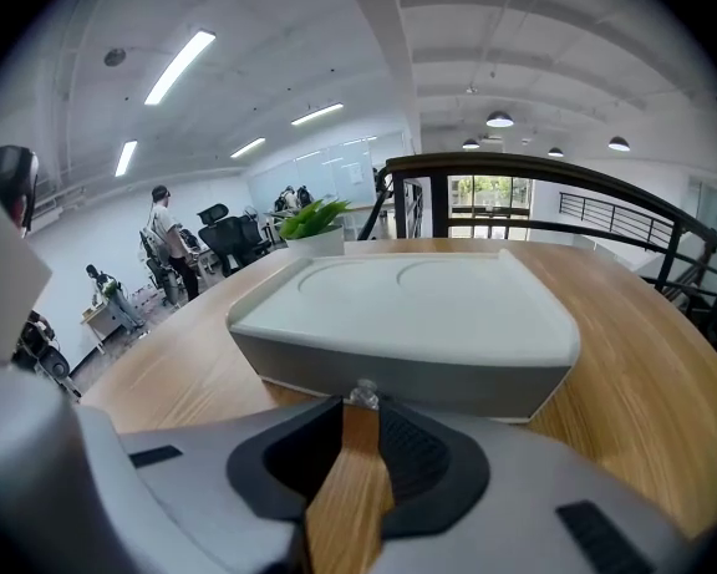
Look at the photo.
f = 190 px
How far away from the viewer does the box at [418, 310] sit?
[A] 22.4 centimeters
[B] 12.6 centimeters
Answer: [B] 12.6 centimeters
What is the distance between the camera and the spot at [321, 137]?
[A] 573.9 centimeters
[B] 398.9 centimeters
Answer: [B] 398.9 centimeters
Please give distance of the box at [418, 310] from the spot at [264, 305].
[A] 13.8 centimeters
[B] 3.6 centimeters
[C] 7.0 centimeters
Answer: [A] 13.8 centimeters
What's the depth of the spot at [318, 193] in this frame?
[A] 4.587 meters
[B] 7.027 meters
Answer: [A] 4.587 meters
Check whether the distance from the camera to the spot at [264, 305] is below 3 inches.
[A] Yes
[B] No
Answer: [B] No
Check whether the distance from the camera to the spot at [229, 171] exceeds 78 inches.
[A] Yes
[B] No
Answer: [A] Yes
